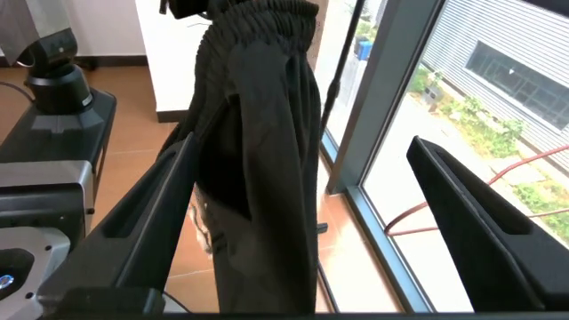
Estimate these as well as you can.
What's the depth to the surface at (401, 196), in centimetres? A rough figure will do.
136 cm
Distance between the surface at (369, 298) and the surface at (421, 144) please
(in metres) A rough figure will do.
1.31 m
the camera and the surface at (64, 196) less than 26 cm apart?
no
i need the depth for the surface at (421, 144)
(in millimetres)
149 mm
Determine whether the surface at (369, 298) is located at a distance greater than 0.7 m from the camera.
yes
